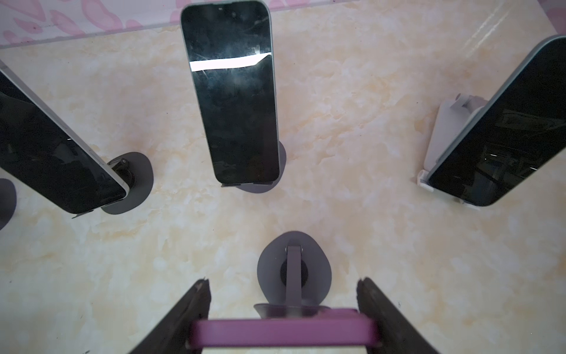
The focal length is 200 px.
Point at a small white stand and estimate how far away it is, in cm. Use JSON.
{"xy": [457, 111], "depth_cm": 26.5}
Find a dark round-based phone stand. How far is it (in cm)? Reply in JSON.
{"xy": [130, 165], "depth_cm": 28.8}
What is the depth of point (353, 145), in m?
0.274
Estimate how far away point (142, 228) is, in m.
0.262
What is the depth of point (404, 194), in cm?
25.0
